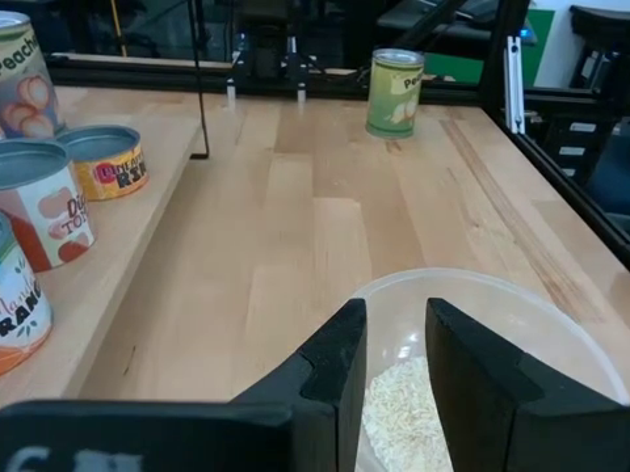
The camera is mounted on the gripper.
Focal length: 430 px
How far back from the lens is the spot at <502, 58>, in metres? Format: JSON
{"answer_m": 0.627}
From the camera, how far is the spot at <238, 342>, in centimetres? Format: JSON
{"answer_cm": 27.9}
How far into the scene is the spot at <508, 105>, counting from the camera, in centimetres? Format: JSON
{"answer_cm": 61.4}
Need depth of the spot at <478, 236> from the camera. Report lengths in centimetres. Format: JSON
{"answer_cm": 38.6}
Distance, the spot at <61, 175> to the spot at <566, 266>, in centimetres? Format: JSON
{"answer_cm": 38.2}
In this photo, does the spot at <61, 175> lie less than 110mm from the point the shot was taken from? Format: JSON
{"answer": false}
